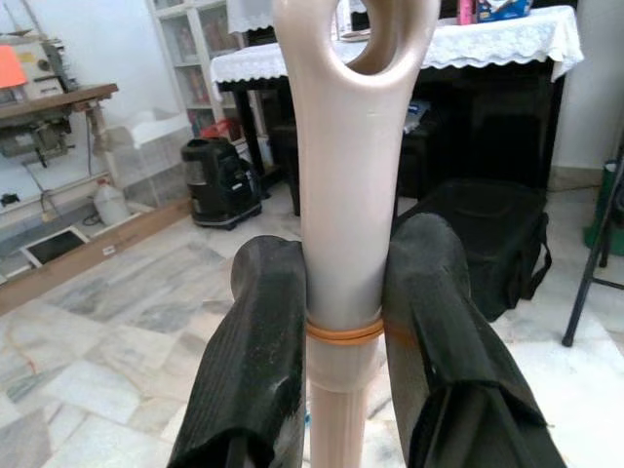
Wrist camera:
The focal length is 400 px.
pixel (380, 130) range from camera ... 7 centimeters.
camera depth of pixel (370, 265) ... 9 centimeters.
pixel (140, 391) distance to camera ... 113 centimeters.
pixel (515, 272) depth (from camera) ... 110 centimeters.
